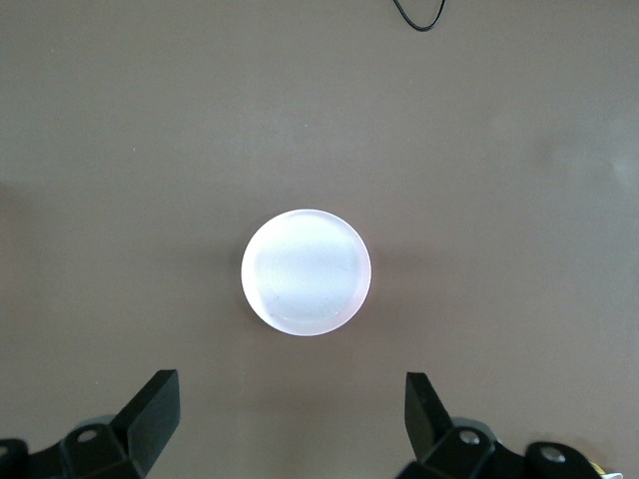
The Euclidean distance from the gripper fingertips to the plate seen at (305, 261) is 396 millimetres.
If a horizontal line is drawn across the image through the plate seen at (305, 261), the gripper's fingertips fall below it.
